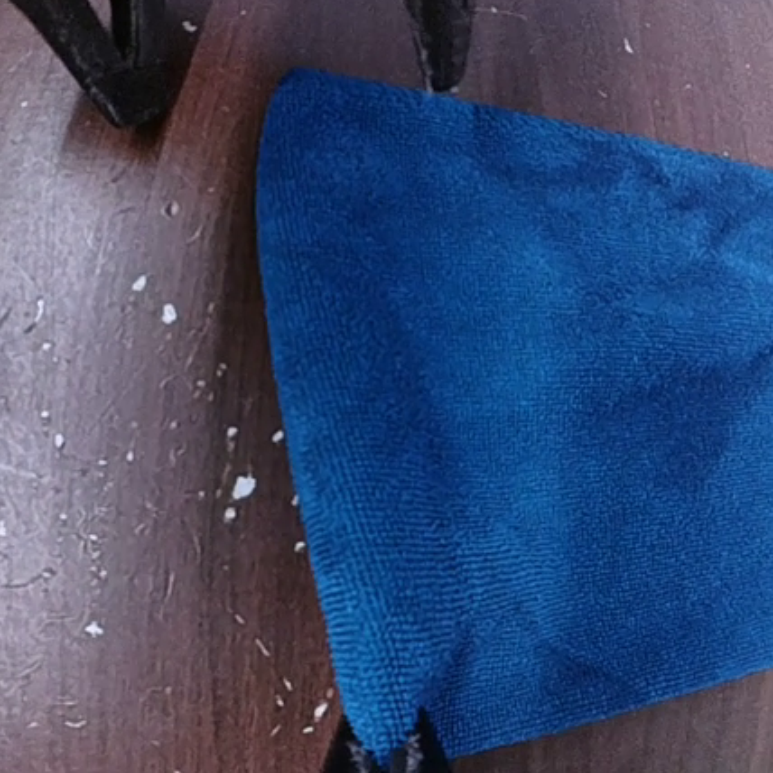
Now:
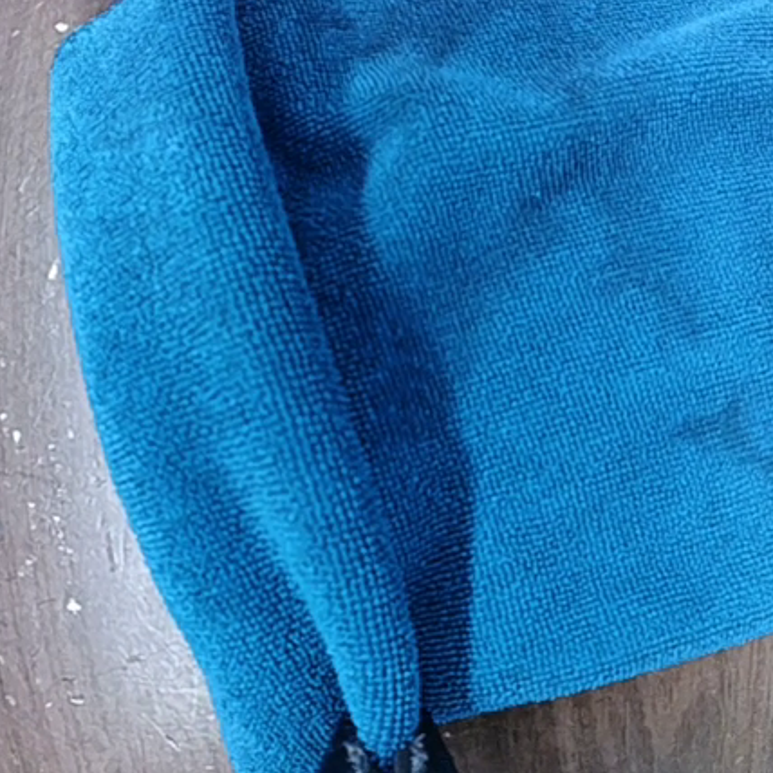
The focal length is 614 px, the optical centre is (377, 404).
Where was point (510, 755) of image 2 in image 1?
out of view
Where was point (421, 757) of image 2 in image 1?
on the gripper
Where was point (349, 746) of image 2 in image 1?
on the gripper
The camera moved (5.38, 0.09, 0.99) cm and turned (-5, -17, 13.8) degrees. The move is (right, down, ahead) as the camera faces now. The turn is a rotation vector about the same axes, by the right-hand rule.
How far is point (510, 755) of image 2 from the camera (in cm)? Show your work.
Same point in image 1: out of view, so can't triangulate
Estimated depth: about 9.9 cm
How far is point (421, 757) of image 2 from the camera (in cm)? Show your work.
Same point in image 1: it moves with the camera, so can't triangulate
Estimated depth: about 7.4 cm
